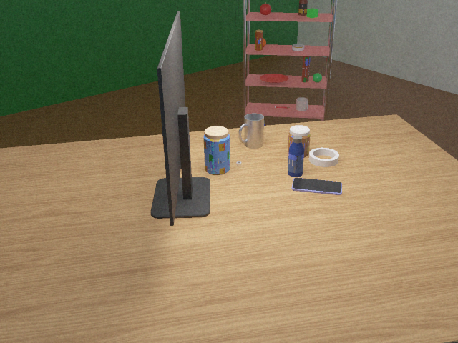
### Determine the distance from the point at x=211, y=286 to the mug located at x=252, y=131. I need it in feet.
2.4

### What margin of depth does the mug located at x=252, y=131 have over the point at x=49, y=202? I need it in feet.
0.9

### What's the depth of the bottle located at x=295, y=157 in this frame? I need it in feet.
5.0

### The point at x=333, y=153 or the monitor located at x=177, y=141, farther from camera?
point at x=333, y=153

